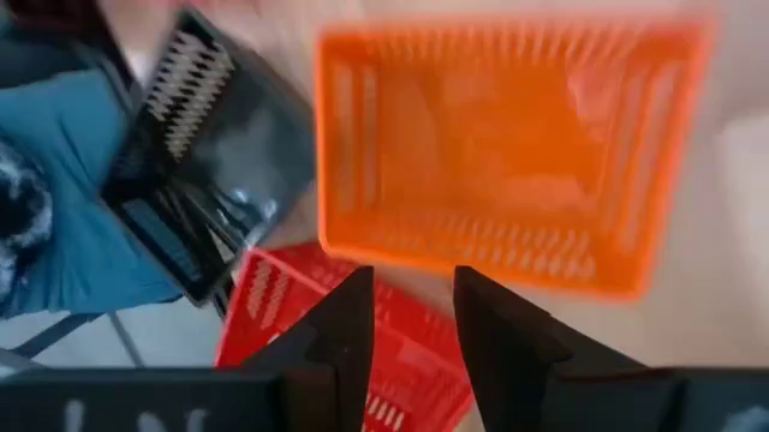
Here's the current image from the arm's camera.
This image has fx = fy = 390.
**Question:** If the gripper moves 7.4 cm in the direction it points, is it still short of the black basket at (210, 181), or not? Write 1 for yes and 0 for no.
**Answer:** 1

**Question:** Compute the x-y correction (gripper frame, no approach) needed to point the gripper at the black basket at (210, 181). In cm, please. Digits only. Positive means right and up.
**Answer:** [-13.7, -2.0]

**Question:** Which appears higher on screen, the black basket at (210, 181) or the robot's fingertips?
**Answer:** the black basket at (210, 181)

